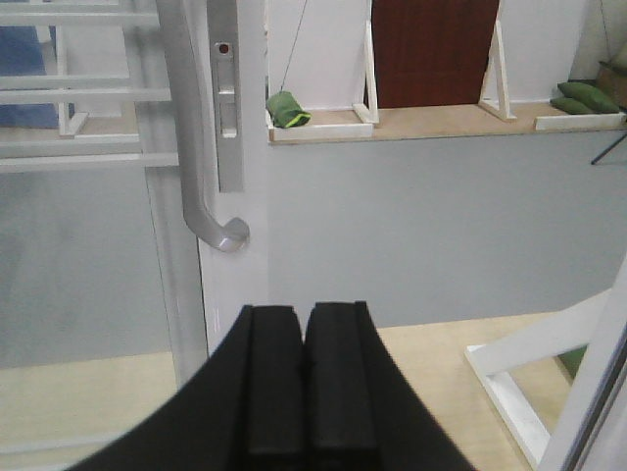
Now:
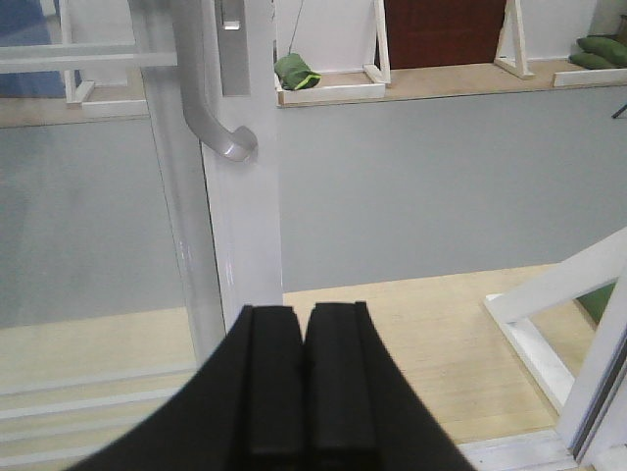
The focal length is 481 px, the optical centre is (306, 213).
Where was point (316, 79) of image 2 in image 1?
[307, 118]
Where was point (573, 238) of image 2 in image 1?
[552, 287]
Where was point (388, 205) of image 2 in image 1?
[374, 248]
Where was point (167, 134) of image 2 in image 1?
[164, 225]
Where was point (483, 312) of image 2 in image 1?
[464, 364]
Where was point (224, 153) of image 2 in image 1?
[218, 246]
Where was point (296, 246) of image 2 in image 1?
[282, 289]
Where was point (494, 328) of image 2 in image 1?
[474, 379]
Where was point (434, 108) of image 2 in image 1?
[420, 149]
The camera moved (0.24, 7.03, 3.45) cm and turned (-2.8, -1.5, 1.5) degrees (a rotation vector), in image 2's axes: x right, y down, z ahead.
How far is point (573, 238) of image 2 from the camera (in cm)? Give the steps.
In image 1: (552, 287)
Lens distortion: small
With the camera's turn undone = (552, 287) rotated by (2.8, 1.5, -1.5) degrees = (568, 257)
Disparity in y = 257 − 238 = 19 px
Pixels from centre = 257 − 213 = 44 px
Depth = (focal length × move down − pixels from centre × move ahead) / disparity = (481 × 7.03 − 44 × 3.45) / 19 = (3381.43 − 151.8) / 19 = 3229.63 / 19 = 170.0 cm
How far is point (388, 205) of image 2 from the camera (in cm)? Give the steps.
In image 1: (374, 248)
Lens distortion: small
With the camera's turn undone = (374, 248) rotated by (2.8, 1.5, -1.5) degrees = (387, 223)
Disparity in y = 223 − 205 = 18 px
Pixels from centre = 223 − 213 = 10 px
Depth = (focal length × move down − pixels from centre × move ahead) / disparity = (481 × 7.03 − 10 × 3.45) / 18 = (3381.43 − 34.5) / 18 = 3346.93 / 18 = 185.9 cm
